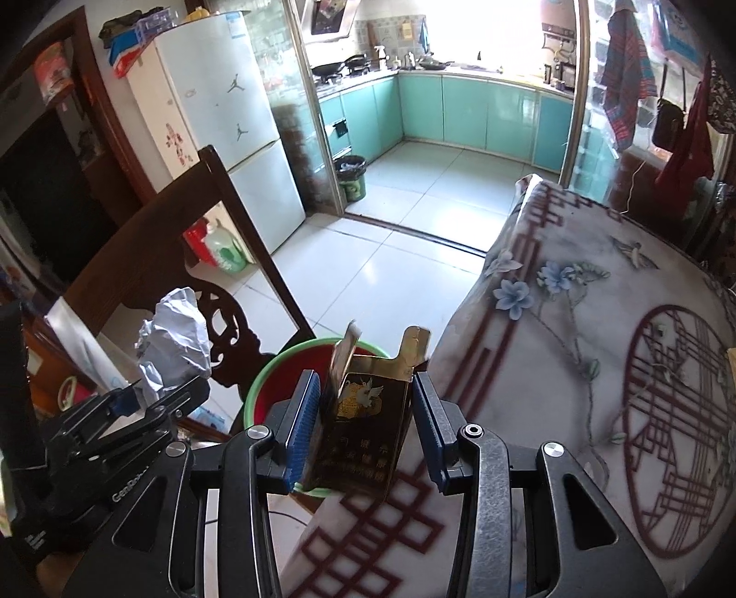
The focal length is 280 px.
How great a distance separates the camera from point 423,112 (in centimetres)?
218.0

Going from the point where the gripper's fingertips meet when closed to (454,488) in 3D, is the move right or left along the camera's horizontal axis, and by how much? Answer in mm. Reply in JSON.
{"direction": "right", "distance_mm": 24}

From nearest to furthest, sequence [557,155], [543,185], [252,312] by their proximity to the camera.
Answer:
[543,185] < [252,312] < [557,155]

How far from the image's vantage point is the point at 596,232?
393 mm

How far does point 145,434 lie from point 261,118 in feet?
5.137

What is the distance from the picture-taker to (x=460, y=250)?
1.467 metres

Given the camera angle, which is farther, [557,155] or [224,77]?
[557,155]

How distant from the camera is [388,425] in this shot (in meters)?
0.118

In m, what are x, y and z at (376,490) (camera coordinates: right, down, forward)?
(0.006, 0.086, 0.108)

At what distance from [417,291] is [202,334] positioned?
48.23 inches

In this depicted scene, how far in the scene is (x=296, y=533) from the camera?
736 mm

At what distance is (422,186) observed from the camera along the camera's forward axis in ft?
6.345

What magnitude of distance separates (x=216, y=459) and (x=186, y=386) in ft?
0.365

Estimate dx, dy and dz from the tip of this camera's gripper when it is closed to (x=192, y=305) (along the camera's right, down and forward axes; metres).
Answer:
(-0.125, -0.034, 0.049)

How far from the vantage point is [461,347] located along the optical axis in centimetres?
31.5

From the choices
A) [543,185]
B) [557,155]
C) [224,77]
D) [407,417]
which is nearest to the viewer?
[407,417]

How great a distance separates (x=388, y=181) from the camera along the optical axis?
6.677 ft

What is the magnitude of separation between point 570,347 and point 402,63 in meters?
2.924

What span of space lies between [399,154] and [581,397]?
2.557 metres

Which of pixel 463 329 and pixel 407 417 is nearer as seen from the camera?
pixel 407 417

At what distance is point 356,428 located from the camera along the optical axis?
11.9cm

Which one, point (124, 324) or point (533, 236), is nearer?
point (533, 236)

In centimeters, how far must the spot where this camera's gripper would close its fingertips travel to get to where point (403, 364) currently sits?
1.9

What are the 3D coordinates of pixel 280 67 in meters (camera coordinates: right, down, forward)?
(-0.453, -1.280, 1.097)

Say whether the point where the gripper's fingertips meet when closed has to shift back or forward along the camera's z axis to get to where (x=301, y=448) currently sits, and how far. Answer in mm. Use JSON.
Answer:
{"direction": "back", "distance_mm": 49}

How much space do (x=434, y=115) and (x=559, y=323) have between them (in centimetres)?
258.6

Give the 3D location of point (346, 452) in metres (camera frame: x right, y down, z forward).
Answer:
(-0.008, 0.068, 0.115)
